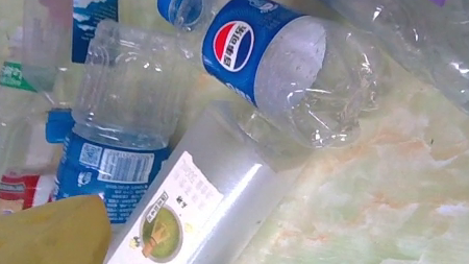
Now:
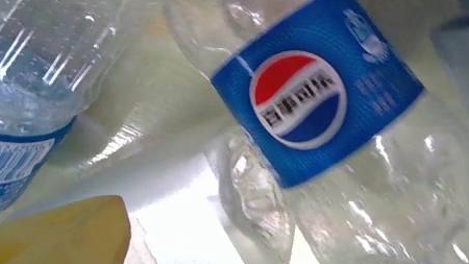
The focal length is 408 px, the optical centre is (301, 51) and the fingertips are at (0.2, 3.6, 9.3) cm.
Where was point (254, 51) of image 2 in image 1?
[209, 35]
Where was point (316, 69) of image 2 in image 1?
[236, 26]
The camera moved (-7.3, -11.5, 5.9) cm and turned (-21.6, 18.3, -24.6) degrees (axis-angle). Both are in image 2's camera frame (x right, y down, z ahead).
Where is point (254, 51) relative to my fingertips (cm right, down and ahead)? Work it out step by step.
In image 1: (209, 35)
Lens distortion: small
Corrected for the turn = (209, 35) rotated by (21.6, -18.3, 24.6) degrees = (96, -222)
Shift in y = -222 - 51 = -273 px
Pixels from centre = -222 - 51 = -273 px
Depth = (focal length * move down - pixels from centre * move ahead) / shift = (408 * (-11.5) - (-273) * 5.9) / (-273) = (-4692 - (-1610.7)) / (-273) = -3081.3 / (-273) = 11.3 cm
Right of the camera = (x - centre x) * depth / focal length = (254 - 301) * 11.3 / 408 = -1.3 cm
Down from the camera = (y - centre y) * depth / focal length = (51 - 51) * 11.3 / 408 = 0.0 cm
Offset = (right, down, depth) - fingertips = (-1.3, 0.0, 11.3) - (0.2, 3.6, 9.3) = (-1.5, -3.6, 2.0) cm
Between the fingers? no
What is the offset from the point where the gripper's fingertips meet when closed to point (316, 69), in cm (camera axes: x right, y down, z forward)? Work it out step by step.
In image 1: (236, 26)
Lens distortion: small
Corrected for the turn = (236, 26) rotated by (21.6, -18.3, 24.6) degrees = (135, -214)
Shift in y = -214 - 69 = -283 px
Pixels from centre = -214 - 51 = -265 px
Depth = (focal length * move down - pixels from centre * move ahead) / shift = (408 * (-11.5) - (-265) * 5.9) / (-283) = (-4692 - (-1563.5)) / (-283) = -3128.5 / (-283) = 11.1 cm
Right of the camera = (x - centre x) * depth / focal length = (316 - 301) * 11.1 / 408 = 0.4 cm
Down from the camera = (y - centre y) * depth / focal length = (69 - 51) * 11.1 / 408 = 0.5 cm
Offset = (right, down, depth) - fingertips = (0.4, 0.5, 11.1) - (0.2, 3.6, 9.3) = (0.2, -3.1, 1.8) cm
Between the fingers? no
